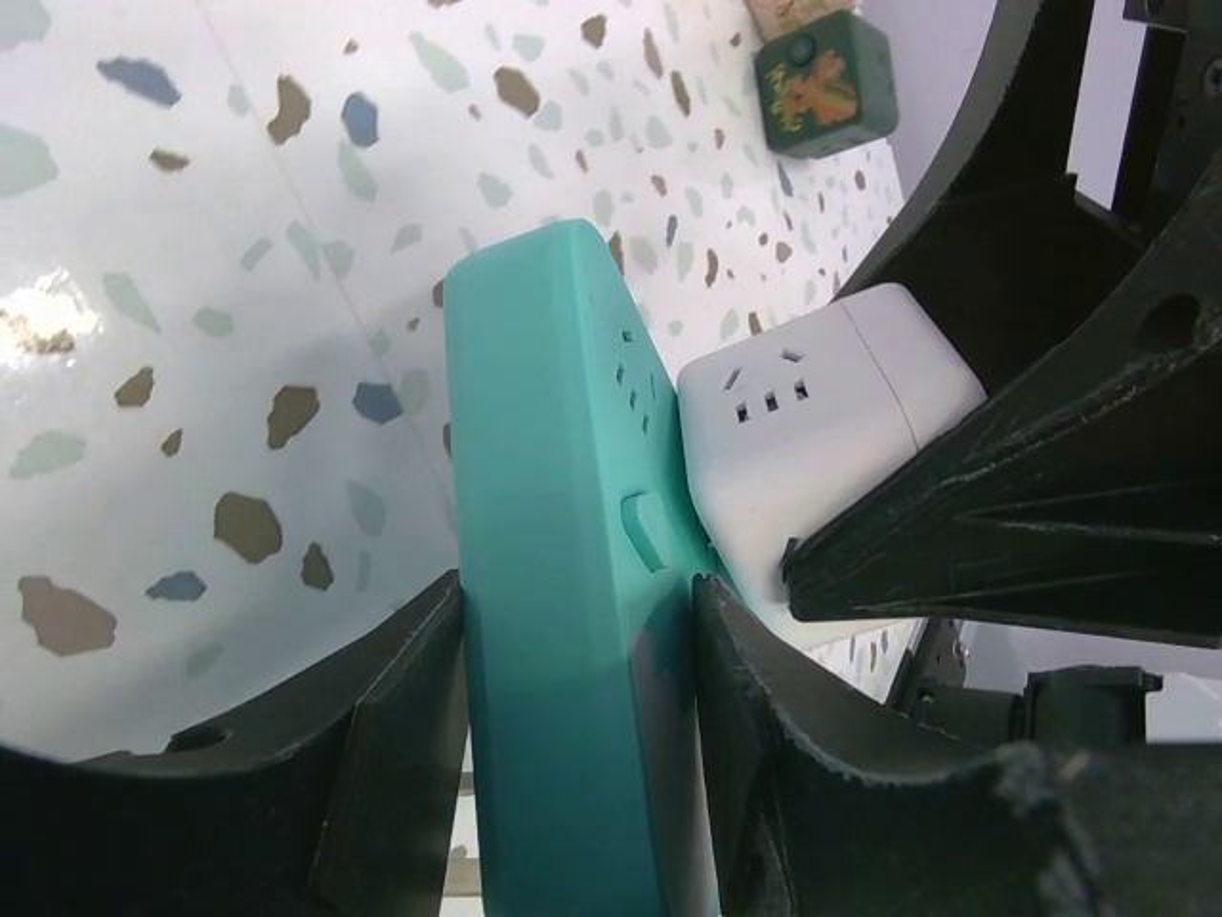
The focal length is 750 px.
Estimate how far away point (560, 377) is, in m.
0.135
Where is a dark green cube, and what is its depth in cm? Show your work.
Position in the image: (825, 86)
Edge pixels: (758, 96), (892, 74)
Apparent size = √((892 − 758)² + (96 − 74)²) = 136 px
Actual size ≈ 7.2 cm
Depth = focal length × actual size / apparent size = 750 × 7.2 / 136 = 39.7 cm
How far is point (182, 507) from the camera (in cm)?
17.0
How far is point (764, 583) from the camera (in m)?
0.151
